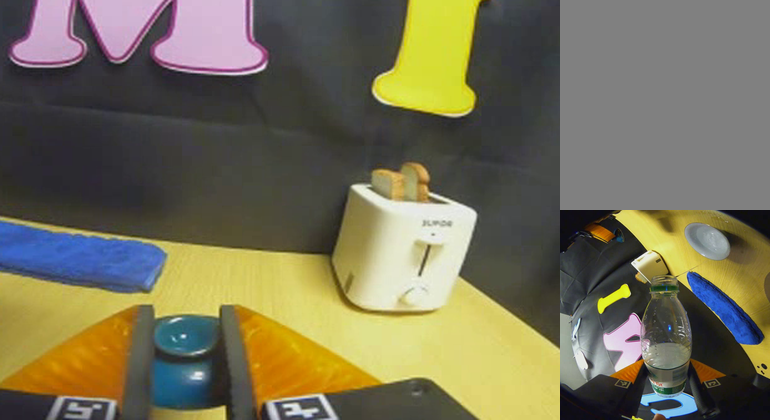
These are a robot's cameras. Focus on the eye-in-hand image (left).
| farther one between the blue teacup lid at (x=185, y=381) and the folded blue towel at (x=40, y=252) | the folded blue towel |
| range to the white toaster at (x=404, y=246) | 15.5 inches |
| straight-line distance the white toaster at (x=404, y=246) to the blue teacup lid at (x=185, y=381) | 12.9 inches |
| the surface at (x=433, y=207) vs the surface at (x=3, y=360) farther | the surface at (x=433, y=207) |
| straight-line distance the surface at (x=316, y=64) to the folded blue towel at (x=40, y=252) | 18.2 inches |
